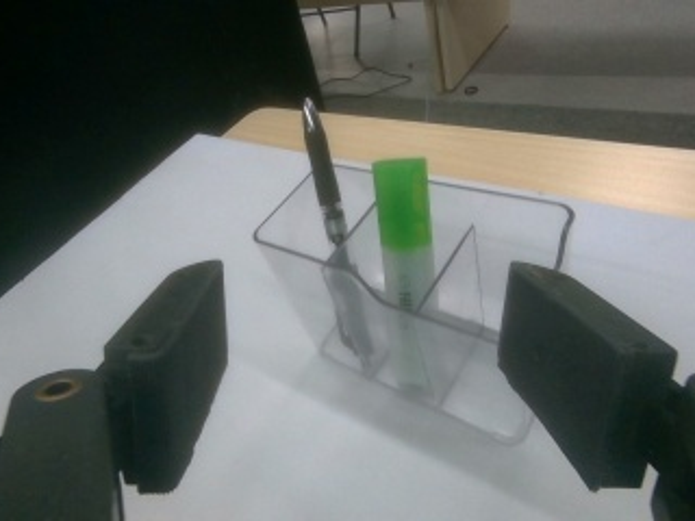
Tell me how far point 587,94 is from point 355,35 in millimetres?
1265

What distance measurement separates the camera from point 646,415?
0.07 meters

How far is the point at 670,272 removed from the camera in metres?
0.28

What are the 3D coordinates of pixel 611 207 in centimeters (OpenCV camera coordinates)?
(17.3, -3.5, 31.9)

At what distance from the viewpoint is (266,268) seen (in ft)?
1.19

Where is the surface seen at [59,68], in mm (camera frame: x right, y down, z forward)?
(-572, -382, 898)

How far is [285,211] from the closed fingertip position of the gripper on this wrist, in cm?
13.7

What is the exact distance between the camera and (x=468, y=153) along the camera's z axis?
1.428ft

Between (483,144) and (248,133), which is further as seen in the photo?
(248,133)

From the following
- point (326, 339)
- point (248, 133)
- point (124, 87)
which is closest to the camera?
point (326, 339)

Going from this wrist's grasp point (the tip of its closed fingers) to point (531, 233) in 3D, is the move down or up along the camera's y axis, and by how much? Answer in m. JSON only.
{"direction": "up", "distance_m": 0.020}

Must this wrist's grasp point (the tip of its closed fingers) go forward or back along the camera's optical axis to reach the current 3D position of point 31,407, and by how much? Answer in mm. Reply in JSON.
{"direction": "back", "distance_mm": 54}

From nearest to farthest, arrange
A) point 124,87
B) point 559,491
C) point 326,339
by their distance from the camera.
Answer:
1. point 559,491
2. point 326,339
3. point 124,87

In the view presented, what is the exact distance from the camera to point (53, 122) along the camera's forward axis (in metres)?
0.90

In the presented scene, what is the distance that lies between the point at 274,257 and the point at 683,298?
0.720 ft

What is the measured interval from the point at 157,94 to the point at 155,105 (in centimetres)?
2.6

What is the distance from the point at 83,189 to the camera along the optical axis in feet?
3.20

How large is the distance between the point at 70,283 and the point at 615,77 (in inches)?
69.84

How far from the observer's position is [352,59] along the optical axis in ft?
7.31

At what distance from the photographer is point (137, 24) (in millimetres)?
1026

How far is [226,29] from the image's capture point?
122.8 centimetres

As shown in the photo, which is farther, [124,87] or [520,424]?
[124,87]

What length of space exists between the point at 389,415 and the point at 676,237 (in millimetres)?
202

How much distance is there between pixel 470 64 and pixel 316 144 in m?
1.87

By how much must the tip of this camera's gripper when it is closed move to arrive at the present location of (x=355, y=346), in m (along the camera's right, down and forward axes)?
(0.001, 0.037, 0.140)

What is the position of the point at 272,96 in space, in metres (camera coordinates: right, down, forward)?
(-0.221, -0.481, 1.372)
